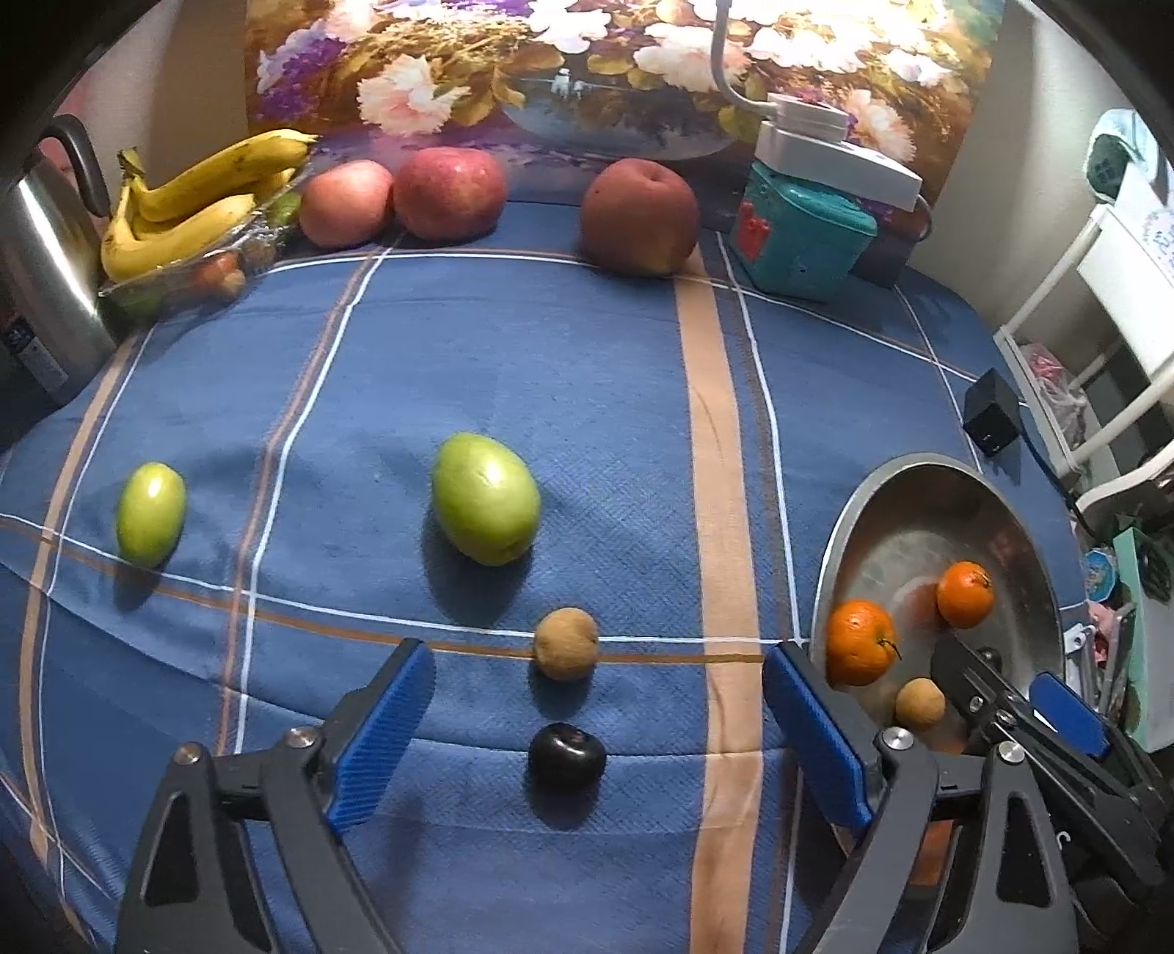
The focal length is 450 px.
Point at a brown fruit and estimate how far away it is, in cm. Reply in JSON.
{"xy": [569, 634], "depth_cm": 14.9}
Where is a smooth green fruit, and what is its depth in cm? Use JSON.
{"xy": [486, 501], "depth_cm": 15.0}
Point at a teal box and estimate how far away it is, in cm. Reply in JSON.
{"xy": [800, 233], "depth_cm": 22.4}
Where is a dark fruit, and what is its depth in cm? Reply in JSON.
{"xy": [564, 756], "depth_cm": 13.3}
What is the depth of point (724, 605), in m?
0.178
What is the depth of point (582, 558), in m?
0.178
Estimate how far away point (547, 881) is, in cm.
12.7
